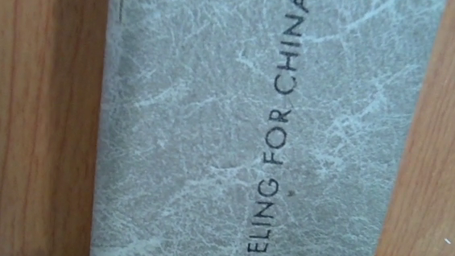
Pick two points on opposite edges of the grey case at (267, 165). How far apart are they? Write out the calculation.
Physical size ≈ 6.3 cm
Edge pixels: (98, 155), (395, 174)
Size in pixels = √((395 - 98)² + (174 - 155)²) = 298 px
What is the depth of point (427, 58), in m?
0.063
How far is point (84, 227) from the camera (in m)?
0.097
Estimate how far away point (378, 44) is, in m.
0.061
